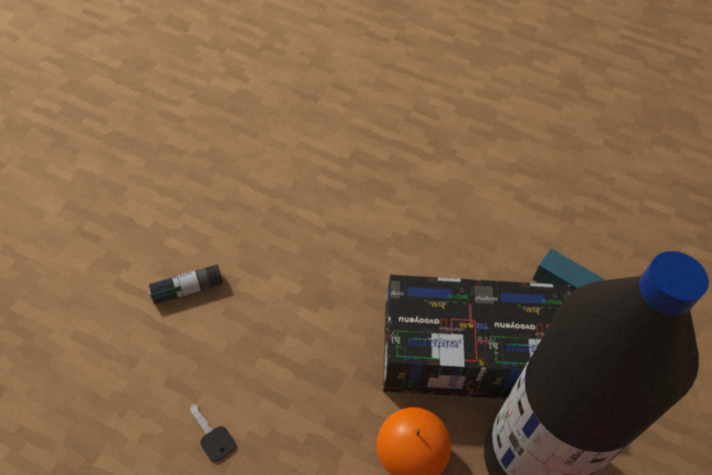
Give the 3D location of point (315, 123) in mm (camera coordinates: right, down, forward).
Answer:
(-49, -137, 838)

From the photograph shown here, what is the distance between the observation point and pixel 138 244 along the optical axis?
0.73 meters

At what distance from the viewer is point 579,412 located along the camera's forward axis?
431mm

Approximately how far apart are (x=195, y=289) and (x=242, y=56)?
13.96 inches

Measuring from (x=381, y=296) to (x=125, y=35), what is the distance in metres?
0.51

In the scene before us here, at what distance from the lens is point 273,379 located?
2.139 feet

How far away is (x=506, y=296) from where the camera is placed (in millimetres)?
637

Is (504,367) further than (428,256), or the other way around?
(428,256)

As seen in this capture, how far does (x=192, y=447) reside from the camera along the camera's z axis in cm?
61.4

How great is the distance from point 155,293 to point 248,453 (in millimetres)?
180

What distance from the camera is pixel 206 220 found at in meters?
0.75

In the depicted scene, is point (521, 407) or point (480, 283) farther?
point (480, 283)

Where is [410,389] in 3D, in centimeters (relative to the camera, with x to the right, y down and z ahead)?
(5.0, 13.9, 64.1)

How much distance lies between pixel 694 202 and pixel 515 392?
0.41 m

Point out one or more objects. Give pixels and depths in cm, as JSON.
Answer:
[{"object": "box", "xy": [463, 333], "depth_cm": 61.4}, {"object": "bottle", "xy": [601, 372], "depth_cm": 40.1}]

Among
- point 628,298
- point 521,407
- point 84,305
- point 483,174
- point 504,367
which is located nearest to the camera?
point 628,298

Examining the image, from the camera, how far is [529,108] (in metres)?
0.86

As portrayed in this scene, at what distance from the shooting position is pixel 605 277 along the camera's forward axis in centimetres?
72.9
